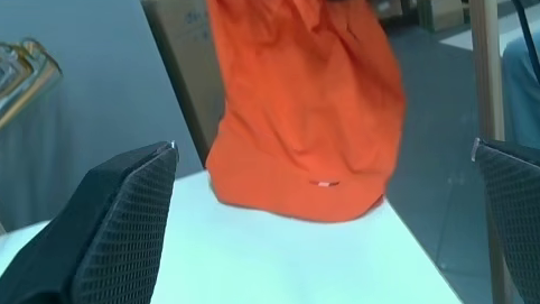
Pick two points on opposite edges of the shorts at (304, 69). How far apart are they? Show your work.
Physical size ≈ 21.1 cm
Endpoints: (220, 72), (398, 67)
Size in the image = √((398 − 220)² + (72 − 67)²) = 178 px
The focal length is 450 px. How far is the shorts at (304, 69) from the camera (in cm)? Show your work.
Distance from the camera = focal length × physical size / size in the image = 450 × 21.1 / 178 = 53.3 cm
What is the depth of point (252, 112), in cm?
52.9
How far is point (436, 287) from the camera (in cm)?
33.8
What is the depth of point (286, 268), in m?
0.403
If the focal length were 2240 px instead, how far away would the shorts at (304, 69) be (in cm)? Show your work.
Distance from the camera = focal length × physical size / size in the image = 2240 × 21.1 / 178 = 265.5 cm
